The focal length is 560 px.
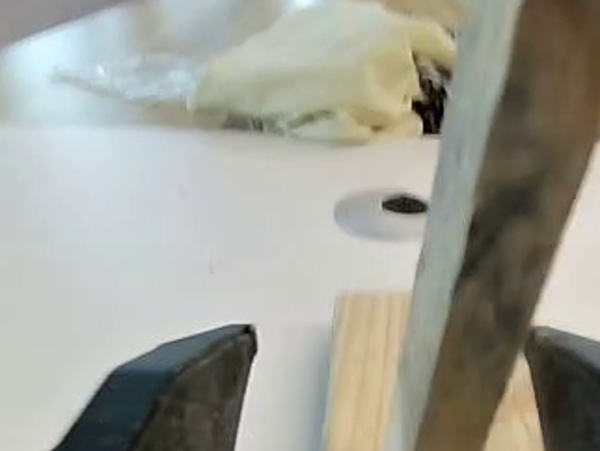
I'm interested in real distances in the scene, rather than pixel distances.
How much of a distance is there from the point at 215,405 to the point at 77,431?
0.83 inches

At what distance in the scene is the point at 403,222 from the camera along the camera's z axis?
30.2 centimetres

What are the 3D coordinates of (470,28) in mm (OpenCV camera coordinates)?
(18, -20, 59)

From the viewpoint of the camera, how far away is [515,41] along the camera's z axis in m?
0.05

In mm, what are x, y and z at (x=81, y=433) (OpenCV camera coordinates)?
(-24, 24, 65)

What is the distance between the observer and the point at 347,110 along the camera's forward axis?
1.364 ft

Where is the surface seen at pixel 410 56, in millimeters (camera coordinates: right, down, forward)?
(86, -128, 439)

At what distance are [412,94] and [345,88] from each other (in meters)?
0.06

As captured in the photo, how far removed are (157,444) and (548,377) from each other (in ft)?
0.18

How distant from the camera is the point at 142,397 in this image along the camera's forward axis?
0.07 metres

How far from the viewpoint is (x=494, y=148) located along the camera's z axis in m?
0.05

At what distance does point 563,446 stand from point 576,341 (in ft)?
0.05

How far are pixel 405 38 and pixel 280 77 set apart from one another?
0.10 meters

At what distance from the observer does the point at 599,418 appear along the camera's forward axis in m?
0.06

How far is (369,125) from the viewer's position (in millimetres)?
420

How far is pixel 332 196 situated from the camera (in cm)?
33.3

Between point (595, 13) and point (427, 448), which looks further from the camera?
point (427, 448)

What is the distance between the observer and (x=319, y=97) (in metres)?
0.41

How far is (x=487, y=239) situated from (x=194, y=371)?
0.142 feet
